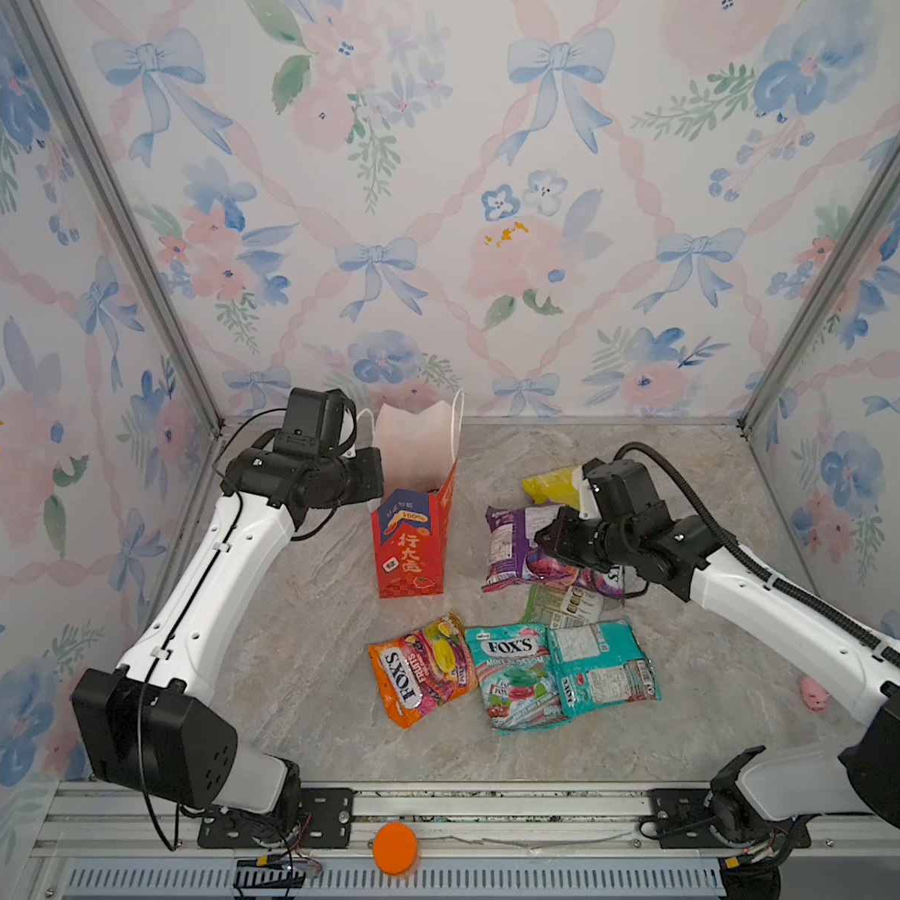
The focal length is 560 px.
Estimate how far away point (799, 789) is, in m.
0.569
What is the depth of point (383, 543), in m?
0.837
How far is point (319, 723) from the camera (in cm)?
83.6
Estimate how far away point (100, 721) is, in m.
0.408
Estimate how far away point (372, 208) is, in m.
0.922
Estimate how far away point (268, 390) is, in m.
1.205
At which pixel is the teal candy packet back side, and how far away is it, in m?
(595, 664), 0.864 m
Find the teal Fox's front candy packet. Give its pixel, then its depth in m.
(517, 670), 0.858 m
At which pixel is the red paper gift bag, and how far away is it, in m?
(412, 518), 0.820 m
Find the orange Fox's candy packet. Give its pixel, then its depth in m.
(423, 671), 0.853 m
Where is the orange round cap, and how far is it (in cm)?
(397, 843), 65.3 cm
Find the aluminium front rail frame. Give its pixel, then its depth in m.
(513, 844), 0.735 m
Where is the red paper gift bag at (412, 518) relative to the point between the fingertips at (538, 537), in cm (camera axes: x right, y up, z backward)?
-18.7, 2.8, 0.8
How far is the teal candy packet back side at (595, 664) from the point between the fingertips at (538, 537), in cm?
22.2
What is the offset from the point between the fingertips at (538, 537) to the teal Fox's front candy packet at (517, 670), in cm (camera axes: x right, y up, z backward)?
-2.9, -20.6, -2.9
